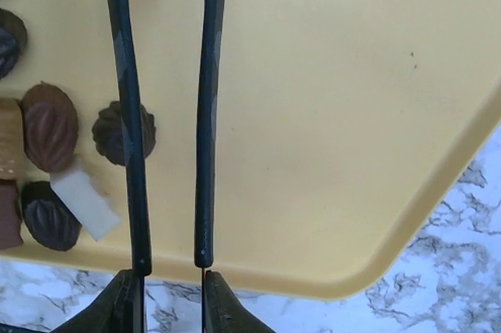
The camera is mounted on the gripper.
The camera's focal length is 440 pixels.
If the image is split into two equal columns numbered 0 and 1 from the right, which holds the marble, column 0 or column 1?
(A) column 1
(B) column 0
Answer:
(B) column 0
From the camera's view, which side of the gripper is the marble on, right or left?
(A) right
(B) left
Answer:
(A) right
